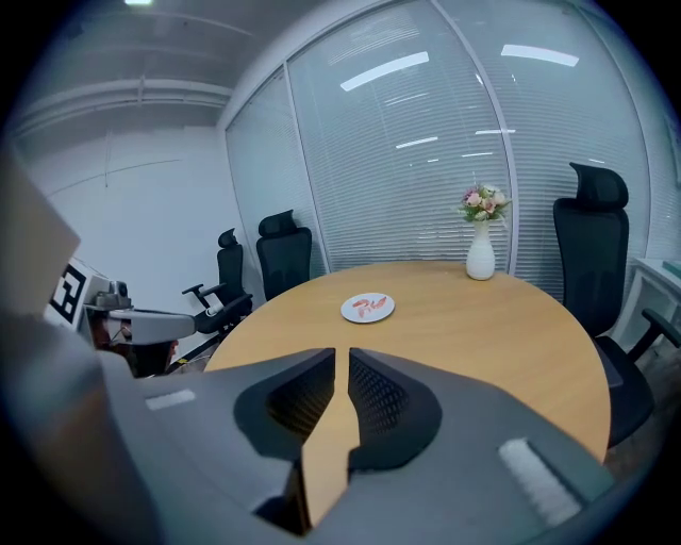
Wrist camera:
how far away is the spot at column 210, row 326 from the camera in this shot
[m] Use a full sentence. The depth of the spot at column 210, row 326 is 1.116 m.
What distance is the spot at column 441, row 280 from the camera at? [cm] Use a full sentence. In camera coordinates, the spot at column 441, row 280 has a depth of 51.7 cm.
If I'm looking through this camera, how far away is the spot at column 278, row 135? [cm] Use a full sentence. In camera coordinates, the spot at column 278, row 135 has a depth of 93.2 cm.
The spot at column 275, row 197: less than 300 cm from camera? Yes
